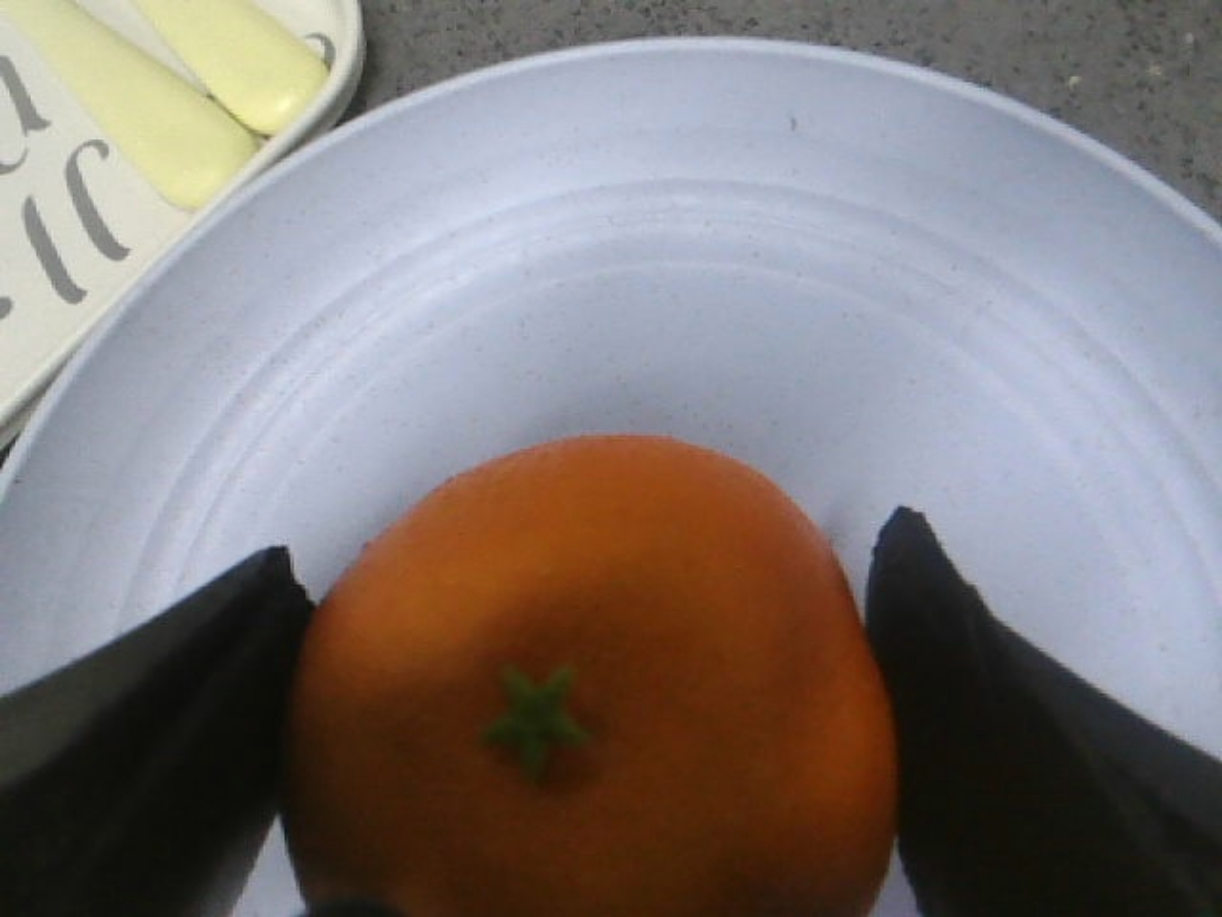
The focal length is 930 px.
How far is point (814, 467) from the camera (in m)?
0.171
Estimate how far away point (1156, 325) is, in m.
0.156
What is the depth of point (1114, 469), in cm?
15.9
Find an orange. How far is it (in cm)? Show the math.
Location: (631, 581)
Edge pixels: (298, 676), (879, 676)
Size in the image = 879 − 298 = 581 px
Actual size ≈ 6.4 cm
Depth = focal length × actual size ÷ size in the image = 930 × 6.4 ÷ 581 = 10.2 cm
